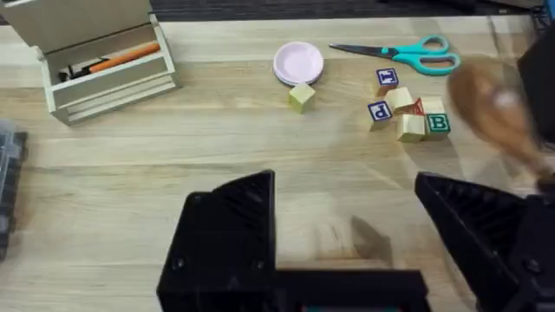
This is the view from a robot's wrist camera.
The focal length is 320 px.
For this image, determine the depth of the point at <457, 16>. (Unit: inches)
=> Approx. 22.4 in
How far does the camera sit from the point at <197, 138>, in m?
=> Approx. 0.482 m
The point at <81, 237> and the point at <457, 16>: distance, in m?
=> Approx. 0.708 m
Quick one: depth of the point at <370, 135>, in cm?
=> Approx. 47.7 cm
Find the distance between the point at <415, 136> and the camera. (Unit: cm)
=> Approx. 45.3 cm
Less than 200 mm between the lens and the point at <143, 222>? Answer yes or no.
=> No
